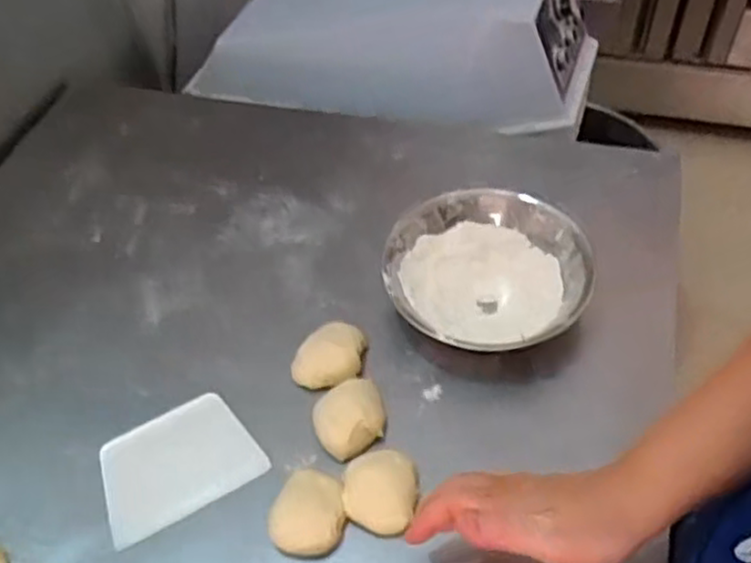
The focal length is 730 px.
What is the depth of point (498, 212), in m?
0.655
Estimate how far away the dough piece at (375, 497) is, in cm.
56.7
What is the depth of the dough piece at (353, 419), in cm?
61.3
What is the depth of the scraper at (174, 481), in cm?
61.2
